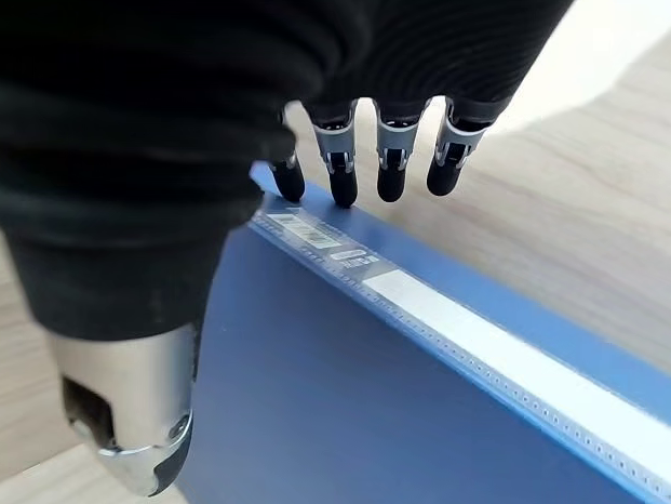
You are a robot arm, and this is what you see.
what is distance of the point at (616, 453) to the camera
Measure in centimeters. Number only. 8.9
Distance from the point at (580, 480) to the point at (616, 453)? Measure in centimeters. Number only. 1.2
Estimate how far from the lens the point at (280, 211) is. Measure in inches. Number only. 6.4
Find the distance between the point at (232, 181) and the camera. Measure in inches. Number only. 2.1
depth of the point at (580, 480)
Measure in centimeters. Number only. 8.7
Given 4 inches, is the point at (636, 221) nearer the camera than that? Nope.
